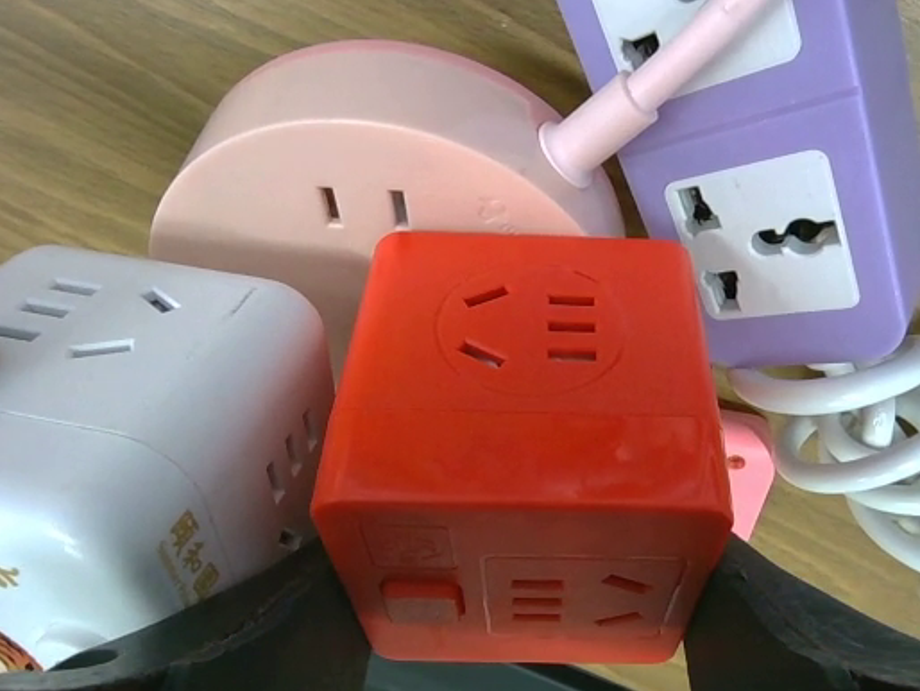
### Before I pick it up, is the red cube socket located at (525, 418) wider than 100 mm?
No

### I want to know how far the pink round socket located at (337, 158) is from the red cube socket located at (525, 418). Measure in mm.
60 mm

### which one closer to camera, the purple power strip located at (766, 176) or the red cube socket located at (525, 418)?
The red cube socket

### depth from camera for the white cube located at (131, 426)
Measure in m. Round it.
0.09 m

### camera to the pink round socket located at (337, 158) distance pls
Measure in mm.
124 mm

